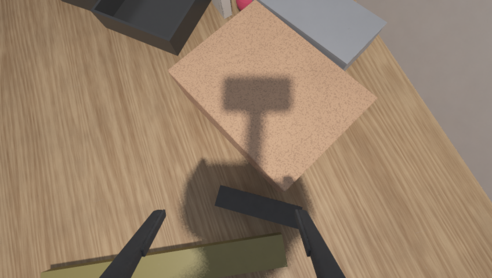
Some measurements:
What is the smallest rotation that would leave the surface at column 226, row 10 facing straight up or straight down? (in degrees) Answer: 89°
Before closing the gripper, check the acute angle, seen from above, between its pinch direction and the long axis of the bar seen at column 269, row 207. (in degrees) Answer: 15°
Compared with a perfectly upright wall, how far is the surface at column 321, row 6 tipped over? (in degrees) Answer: 90°
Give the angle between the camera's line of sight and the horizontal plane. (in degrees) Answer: 76°
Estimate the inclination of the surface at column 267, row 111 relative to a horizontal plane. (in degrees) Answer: 0°
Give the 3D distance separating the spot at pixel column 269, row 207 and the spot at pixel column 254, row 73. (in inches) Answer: 5.5 inches
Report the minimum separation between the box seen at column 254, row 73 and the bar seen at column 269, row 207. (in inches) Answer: 0.4 inches
